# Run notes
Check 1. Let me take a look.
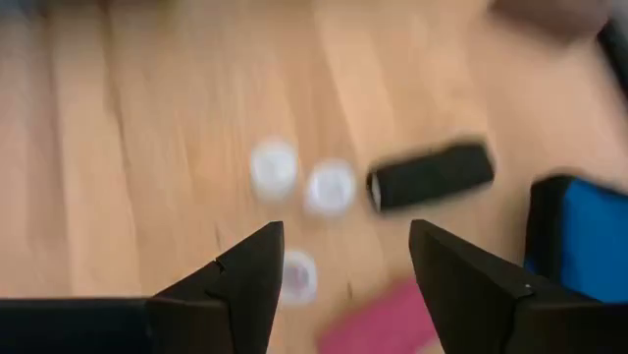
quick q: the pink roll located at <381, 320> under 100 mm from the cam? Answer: no
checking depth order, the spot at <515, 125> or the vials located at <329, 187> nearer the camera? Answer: the vials located at <329, 187>
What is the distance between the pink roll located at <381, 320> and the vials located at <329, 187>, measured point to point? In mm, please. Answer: 110 mm
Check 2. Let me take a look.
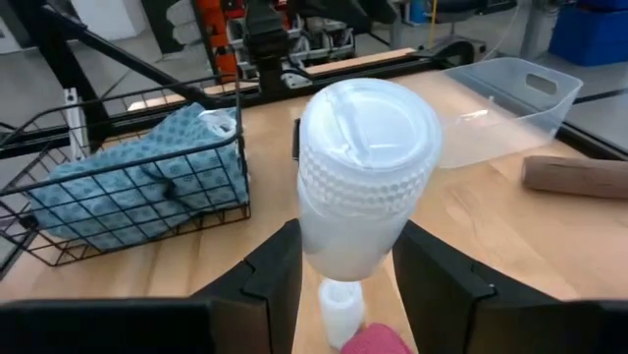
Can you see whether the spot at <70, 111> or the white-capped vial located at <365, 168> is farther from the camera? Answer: the spot at <70, 111>
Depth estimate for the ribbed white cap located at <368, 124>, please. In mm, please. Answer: 71 mm
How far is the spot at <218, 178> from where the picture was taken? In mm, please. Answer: 332 mm
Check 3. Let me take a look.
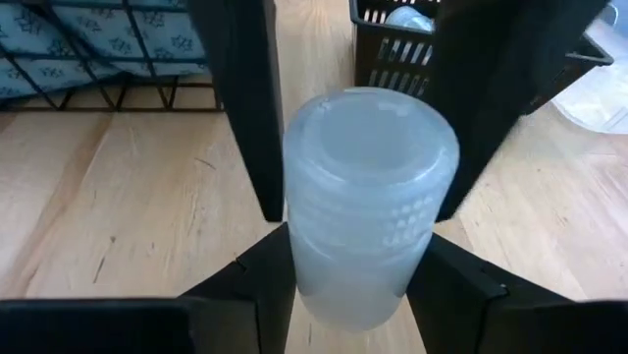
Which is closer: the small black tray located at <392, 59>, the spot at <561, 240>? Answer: the spot at <561, 240>
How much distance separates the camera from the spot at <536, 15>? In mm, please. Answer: 58 mm
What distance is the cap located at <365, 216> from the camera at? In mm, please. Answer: 57 mm
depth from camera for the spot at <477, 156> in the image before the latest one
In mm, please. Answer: 406 mm
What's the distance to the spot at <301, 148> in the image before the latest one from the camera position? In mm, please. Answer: 74 mm
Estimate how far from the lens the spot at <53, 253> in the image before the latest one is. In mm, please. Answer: 383 mm
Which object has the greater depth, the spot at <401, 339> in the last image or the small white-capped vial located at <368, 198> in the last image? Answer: the spot at <401, 339> in the last image
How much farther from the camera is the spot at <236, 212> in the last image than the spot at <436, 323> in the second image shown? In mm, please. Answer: 76 mm
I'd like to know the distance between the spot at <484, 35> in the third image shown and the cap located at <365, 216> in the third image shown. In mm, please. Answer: 46 mm
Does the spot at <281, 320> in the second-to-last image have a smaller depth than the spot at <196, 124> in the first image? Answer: yes
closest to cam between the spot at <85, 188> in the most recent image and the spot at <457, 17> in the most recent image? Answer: the spot at <457, 17> in the most recent image
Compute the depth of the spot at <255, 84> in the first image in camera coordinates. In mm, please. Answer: 288 mm
